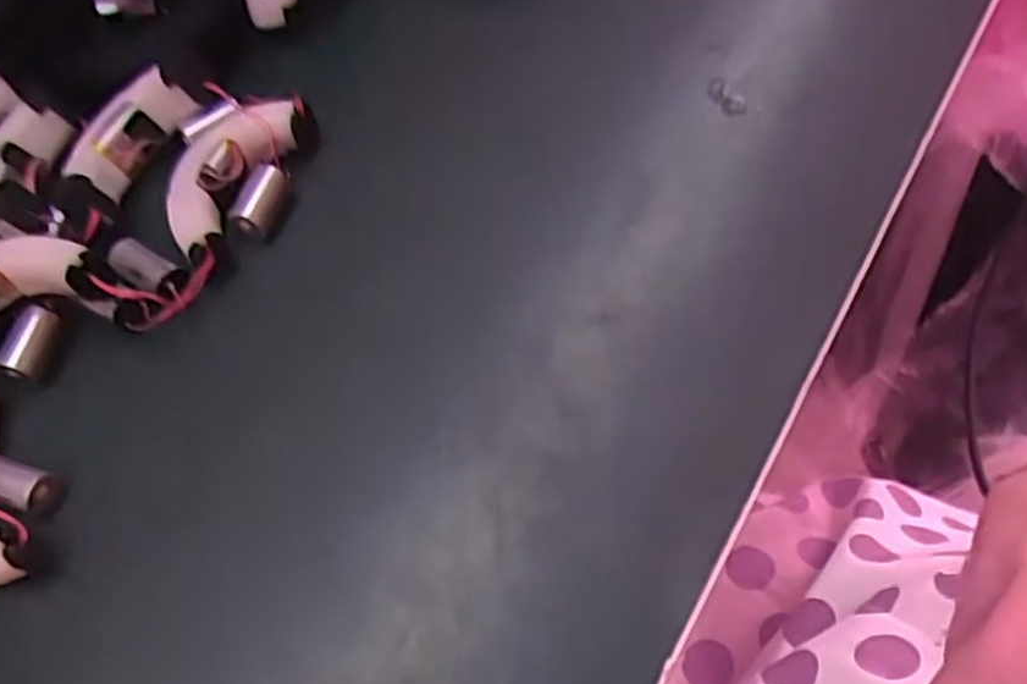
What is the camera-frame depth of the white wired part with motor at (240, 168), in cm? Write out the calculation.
Opposite edges: (297, 96), (189, 261)
Physical size parallel to the image plane ≈ 5.7 cm
Size in the image = √((297 - 189)² + (261 - 96)²) = 197 px
Focal length ≈ 890 px
Distance = focal length · physical size / size in the image = 890 · 5.7 / 197 = 25.8 cm
